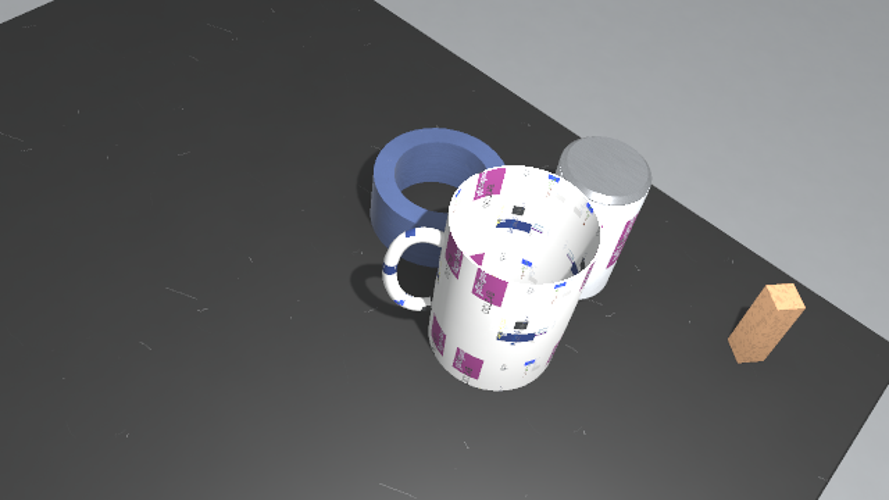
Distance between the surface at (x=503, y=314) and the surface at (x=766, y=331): 21.5 cm
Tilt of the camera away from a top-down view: 39°
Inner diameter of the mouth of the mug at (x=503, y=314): 9.7 cm
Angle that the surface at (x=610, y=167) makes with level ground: 0°
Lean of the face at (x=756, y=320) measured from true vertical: 0°
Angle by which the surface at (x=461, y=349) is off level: 89°
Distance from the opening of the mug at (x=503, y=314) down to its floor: 12.8 cm
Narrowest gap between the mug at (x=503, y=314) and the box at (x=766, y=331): 13.8 cm
